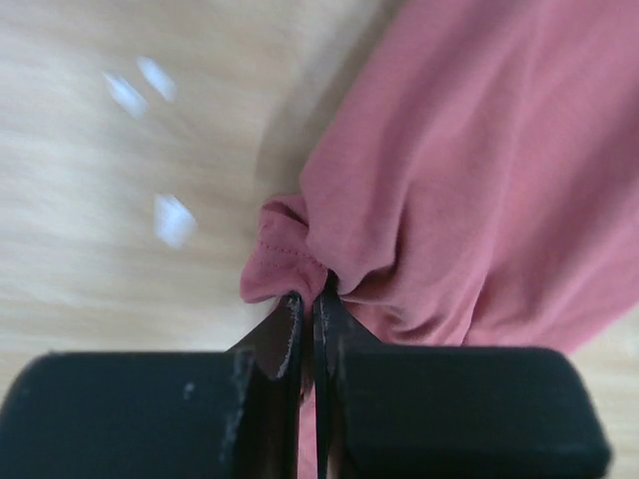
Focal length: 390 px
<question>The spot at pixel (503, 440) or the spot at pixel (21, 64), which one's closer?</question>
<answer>the spot at pixel (503, 440)</answer>
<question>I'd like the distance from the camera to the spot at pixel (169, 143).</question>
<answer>about 12.2cm</answer>
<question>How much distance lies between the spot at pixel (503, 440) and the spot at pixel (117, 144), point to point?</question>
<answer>about 12.6cm</answer>
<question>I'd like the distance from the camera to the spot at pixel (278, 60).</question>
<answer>about 11.9cm</answer>
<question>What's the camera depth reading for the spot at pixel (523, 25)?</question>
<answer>about 12.0cm</answer>
